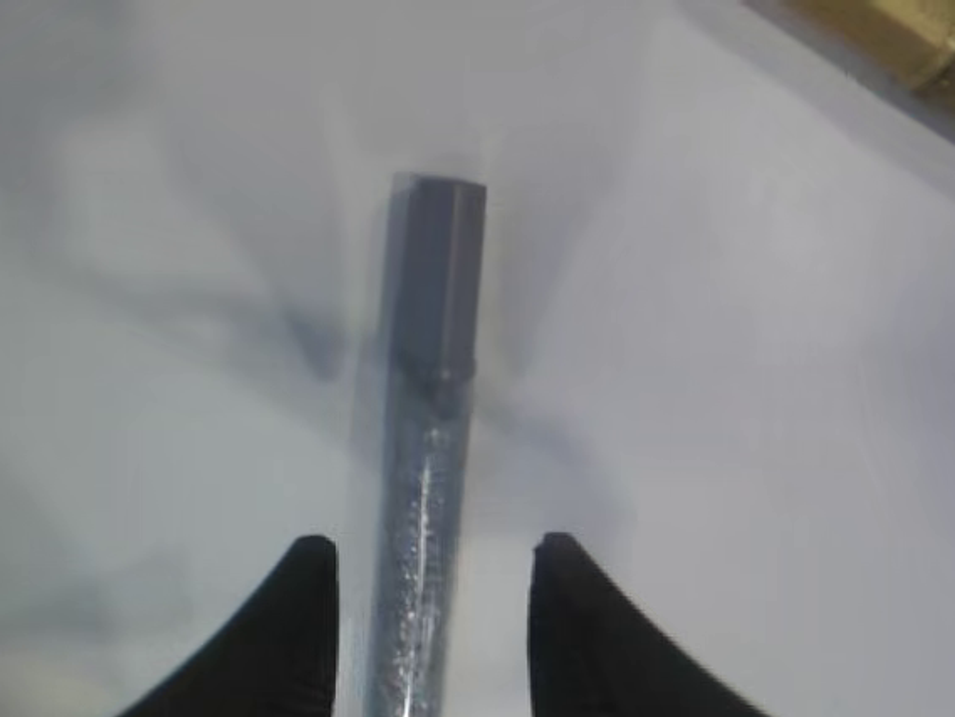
The approach-axis offset between the TCP and the silver pen is 2.9cm.
The left-right offset of the silver pen with respect to the end effector is 0.1cm left.
